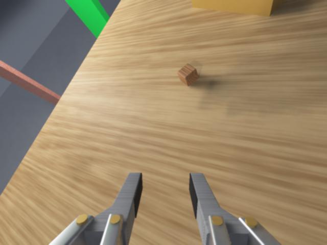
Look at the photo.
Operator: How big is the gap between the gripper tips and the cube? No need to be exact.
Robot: 7 inches
